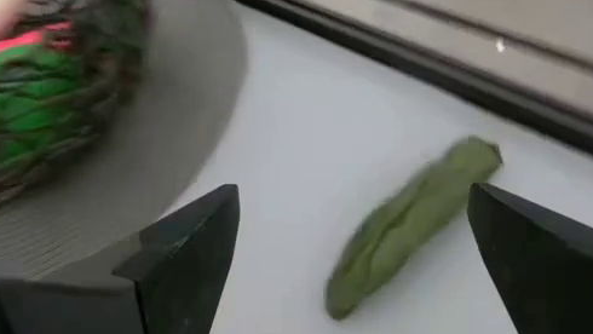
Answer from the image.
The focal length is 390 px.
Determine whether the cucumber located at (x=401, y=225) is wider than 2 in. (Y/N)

N

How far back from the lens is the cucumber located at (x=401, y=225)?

The depth is 8.0 in.

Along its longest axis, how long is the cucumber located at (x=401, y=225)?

About 4.9 in.

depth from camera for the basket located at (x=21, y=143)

7.7 in.

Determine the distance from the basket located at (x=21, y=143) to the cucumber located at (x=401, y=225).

The distance is about 7.8 in.

